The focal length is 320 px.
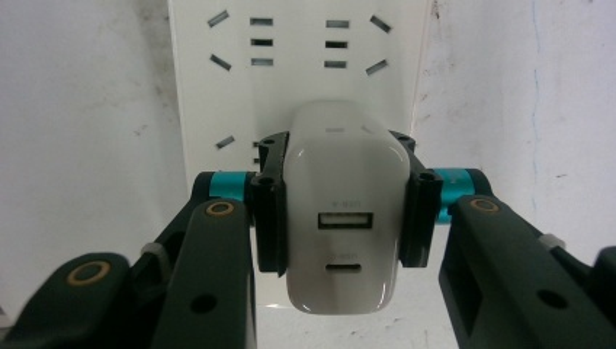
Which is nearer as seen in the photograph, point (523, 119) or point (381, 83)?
point (381, 83)

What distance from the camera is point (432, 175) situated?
8.5 cm

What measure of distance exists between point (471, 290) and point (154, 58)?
5.62 inches

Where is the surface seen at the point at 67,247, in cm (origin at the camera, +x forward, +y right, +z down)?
(16.8, -12.9, 4.0)

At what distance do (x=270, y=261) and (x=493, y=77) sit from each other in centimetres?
12.3

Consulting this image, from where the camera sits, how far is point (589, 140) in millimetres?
147

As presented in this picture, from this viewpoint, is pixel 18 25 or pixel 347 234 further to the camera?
pixel 18 25

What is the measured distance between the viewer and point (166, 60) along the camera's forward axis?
0.135m

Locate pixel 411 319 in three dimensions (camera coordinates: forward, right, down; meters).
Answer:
(0.184, 0.061, 0.085)

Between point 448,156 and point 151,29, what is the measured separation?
14.3 centimetres

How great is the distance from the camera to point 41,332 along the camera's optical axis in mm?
46

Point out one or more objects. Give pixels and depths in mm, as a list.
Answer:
- white USB charger (342, 211): 86 mm

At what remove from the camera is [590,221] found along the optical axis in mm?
162

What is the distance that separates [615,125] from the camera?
145 millimetres

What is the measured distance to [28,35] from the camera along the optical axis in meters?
0.132

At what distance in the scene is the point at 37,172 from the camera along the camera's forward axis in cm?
15.3

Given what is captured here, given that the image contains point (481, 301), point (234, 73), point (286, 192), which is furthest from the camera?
point (234, 73)

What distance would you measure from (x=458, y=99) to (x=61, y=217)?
20.3 cm
